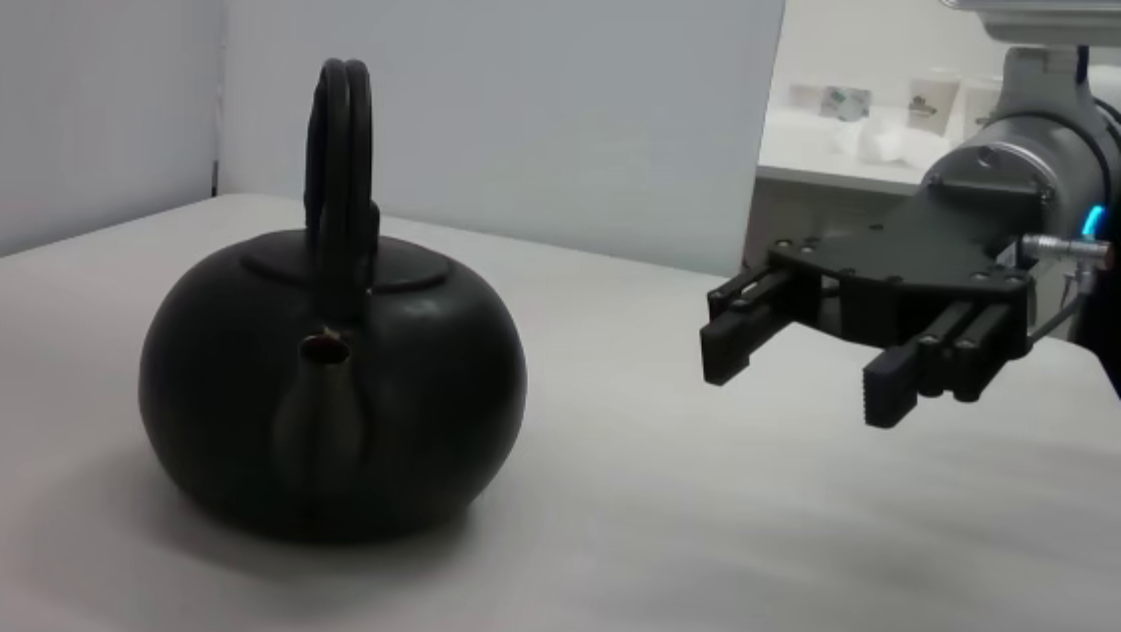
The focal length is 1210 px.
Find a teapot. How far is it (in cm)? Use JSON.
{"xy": [332, 371], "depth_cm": 33.4}
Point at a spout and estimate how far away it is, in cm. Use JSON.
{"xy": [318, 427], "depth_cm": 35.9}
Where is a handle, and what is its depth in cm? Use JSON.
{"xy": [342, 217], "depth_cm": 37.4}
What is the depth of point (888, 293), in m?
0.368
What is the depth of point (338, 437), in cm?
36.2
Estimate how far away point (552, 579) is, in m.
0.395
